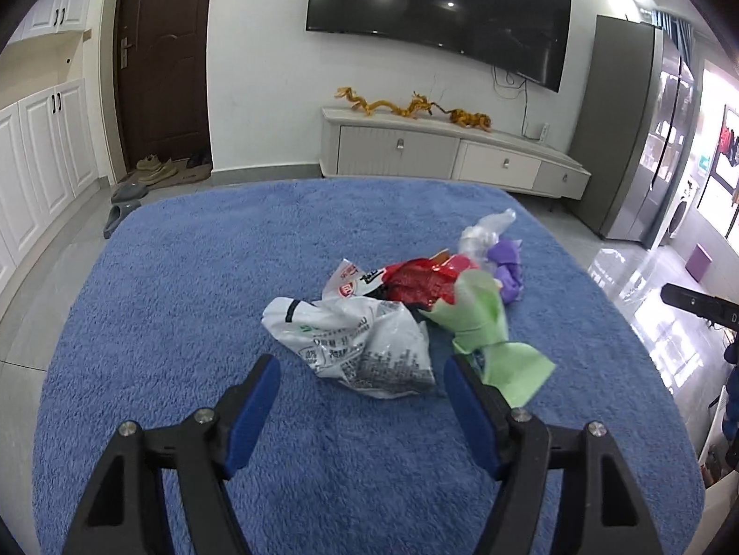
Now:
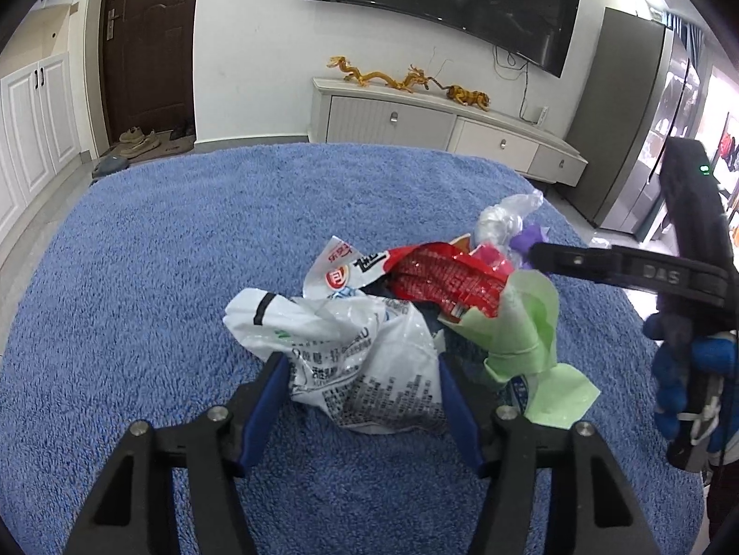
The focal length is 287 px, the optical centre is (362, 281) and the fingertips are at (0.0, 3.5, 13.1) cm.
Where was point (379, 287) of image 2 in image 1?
[377, 293]
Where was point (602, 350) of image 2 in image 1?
[573, 340]
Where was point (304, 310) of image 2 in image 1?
[321, 309]
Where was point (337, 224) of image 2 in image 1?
[345, 247]
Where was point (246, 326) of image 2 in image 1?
[279, 324]
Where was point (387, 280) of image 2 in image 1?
[386, 290]
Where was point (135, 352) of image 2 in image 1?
[190, 340]
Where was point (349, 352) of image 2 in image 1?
[355, 335]
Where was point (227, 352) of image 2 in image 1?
[265, 338]
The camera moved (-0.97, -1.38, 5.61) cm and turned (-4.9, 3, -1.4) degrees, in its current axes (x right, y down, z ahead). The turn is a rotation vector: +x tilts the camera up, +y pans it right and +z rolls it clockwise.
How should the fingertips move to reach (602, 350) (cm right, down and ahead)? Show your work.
Same point in image 1: (573, 340)
Lens distortion: too large to triangulate
Estimated depth ≈ 16.2 cm
Right of the camera ≈ 18.9 cm
Down from the camera ≈ 5.5 cm
From the fingertips = (right, down, depth) - fingertips = (18.9, 5.5, 16.2) - (0.0, 3.5, 13.1) = (18.9, 2.0, 3.1) cm
Between the fingers? no
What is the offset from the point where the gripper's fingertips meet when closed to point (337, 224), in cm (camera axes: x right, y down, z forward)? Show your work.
Same point in image 1: (345, 247)
Lens distortion: small
Corrected for the turn = (345, 247) rotated by (4.9, -3, 1.4) degrees = (331, 221)
Shift in x = 331 - 337 = -6 px, too small to triangulate
Estimated depth ≈ 20.6 cm
Right of the camera = (x - centre x) * depth / focal length = (337 - 362) * 20.6 / 287 = -1.8 cm
Down from the camera = (y - centre y) * depth / focal length = (224 - 281) * 20.6 / 287 = -4.1 cm
From the fingertips = (right, down, depth) - fingertips = (-1.8, -4.1, 20.6) - (0.0, 3.5, 13.1) = (-1.8, -7.6, 7.5) cm
Between the fingers? no
